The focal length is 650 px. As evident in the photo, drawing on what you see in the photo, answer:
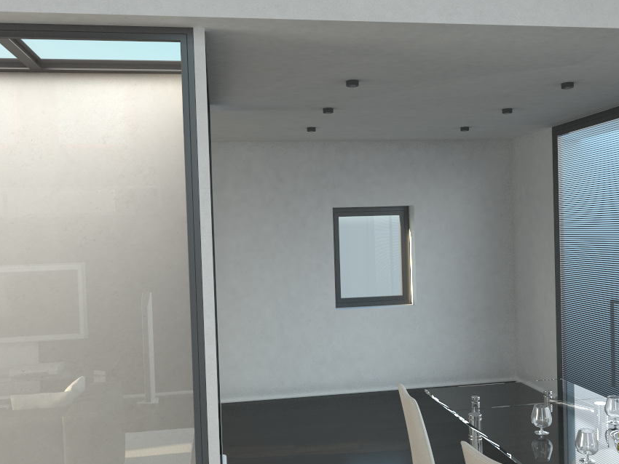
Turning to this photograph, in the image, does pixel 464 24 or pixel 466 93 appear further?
pixel 466 93

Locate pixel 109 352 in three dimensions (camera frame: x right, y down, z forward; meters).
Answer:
(-0.90, 0.54, 2.93)

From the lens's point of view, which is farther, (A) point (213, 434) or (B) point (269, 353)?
(B) point (269, 353)

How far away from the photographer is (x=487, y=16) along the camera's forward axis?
3019 millimetres

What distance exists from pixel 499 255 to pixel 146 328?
5.06 m

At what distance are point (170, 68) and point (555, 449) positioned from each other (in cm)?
246

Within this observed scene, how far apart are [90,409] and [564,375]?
15.6 ft

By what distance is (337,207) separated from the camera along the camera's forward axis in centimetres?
706

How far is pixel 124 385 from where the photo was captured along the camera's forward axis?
9.65 feet

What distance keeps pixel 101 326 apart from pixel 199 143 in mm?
938

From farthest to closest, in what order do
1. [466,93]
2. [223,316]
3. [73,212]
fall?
1. [223,316]
2. [466,93]
3. [73,212]

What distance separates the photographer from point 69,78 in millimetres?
2912

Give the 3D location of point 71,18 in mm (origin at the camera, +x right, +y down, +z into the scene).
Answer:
(-1019, -914, 2829)

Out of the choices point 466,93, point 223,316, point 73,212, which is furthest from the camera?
point 223,316

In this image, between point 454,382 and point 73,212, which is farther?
point 454,382

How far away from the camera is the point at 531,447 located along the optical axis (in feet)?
9.49

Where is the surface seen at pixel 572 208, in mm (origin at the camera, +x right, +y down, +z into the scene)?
(2454, -222, 5955)

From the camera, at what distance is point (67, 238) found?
2.91 m

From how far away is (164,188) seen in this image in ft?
9.73

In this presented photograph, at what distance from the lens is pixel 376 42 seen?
327 cm

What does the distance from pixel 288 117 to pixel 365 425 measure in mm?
2787

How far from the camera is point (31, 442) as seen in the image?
2885mm

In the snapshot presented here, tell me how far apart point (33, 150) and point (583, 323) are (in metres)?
4.85
